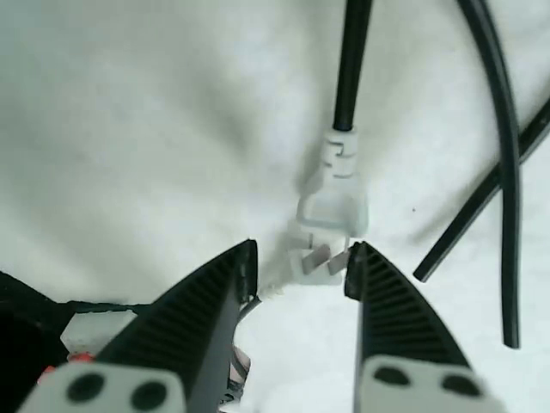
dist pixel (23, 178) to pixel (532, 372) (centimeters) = 24.2
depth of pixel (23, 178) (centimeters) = 15.7
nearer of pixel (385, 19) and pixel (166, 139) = pixel (385, 19)
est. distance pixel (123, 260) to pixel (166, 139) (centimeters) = 8.1
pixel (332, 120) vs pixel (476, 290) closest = pixel (332, 120)
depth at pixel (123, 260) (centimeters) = 18.4
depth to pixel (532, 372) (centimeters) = 18.4
